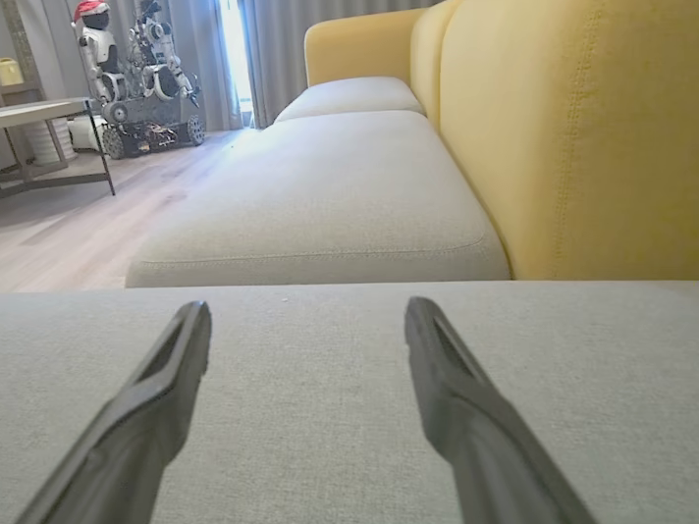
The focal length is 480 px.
Range to the point at (123, 115)? 3.18 metres
Range to the point at (40, 224)? 1.97 metres
Range to the point at (185, 86)? 3.31 metres
Range to the point at (488, 330)? 0.39 metres
Range to the point at (523, 266)? 0.66 metres
